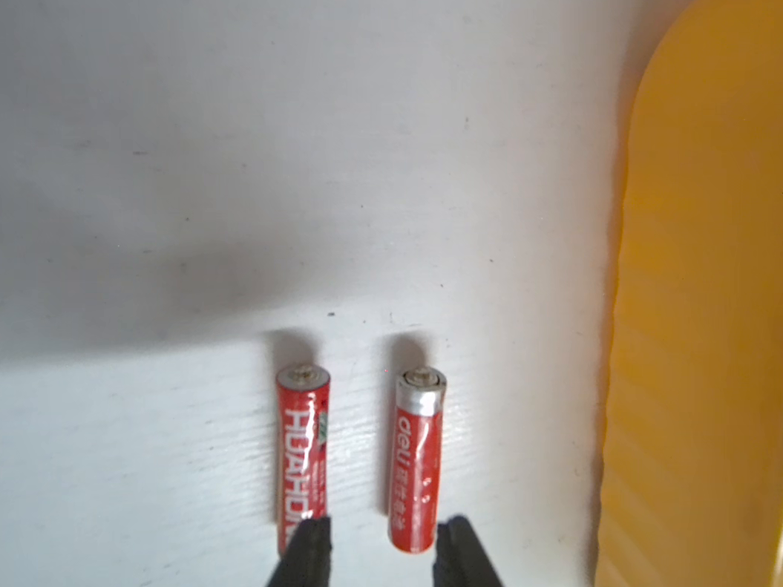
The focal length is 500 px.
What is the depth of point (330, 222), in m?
0.122
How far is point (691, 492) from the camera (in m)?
0.123
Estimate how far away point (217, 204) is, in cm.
11.3
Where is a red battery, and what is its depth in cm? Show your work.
Position in the image: (421, 385)
Edge pixels: (409, 552), (422, 367)
Size in the image = √((422 - 409)² + (552 - 367)²) = 185 px
True size ≈ 4.9 cm
Depth = focal length · true size / size in the image = 500 · 4.9 / 185 = 13.2 cm
